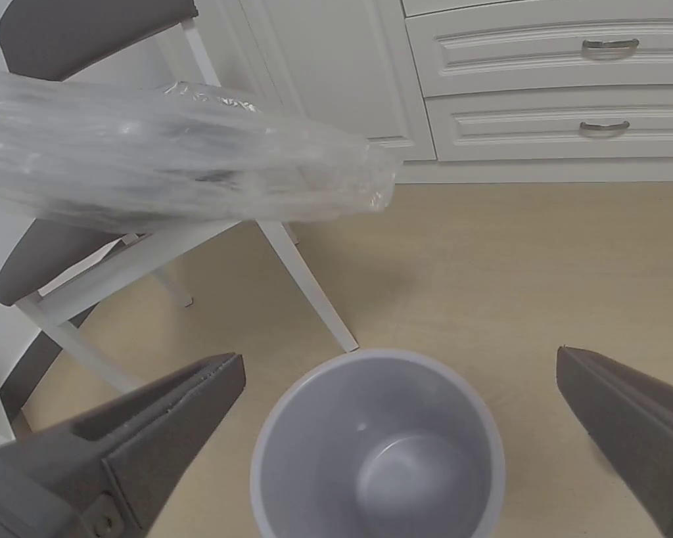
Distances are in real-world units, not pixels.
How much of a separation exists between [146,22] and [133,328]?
779mm

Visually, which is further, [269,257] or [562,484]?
[269,257]

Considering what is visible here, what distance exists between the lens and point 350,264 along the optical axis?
798 millimetres

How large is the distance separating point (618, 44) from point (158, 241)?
77.9 cm

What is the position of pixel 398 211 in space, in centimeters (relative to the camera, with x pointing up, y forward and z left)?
(14.6, 86.1, -15.9)

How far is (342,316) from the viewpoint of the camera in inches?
27.92

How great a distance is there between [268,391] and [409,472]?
0.300 metres

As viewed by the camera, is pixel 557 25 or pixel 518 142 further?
pixel 518 142

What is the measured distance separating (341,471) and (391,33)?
2.543 feet

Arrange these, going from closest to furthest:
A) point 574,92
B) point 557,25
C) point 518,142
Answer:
point 557,25 < point 574,92 < point 518,142

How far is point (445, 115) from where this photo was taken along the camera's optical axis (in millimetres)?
686

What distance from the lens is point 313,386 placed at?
36.7 centimetres

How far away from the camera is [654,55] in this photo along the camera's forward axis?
1.195ft

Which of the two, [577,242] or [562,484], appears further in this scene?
[577,242]

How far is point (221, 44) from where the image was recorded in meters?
0.782

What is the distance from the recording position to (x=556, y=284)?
0.558 m

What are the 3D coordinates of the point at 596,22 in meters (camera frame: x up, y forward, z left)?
(0.413, 0.380, -0.450)

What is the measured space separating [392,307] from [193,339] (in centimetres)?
48.1

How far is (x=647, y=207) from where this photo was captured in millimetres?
548

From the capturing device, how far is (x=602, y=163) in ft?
1.979

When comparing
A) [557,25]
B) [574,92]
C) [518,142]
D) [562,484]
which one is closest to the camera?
[562,484]

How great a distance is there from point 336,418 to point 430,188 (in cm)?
66.1

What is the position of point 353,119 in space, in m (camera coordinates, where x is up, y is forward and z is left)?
(0.374, 0.809, -0.036)
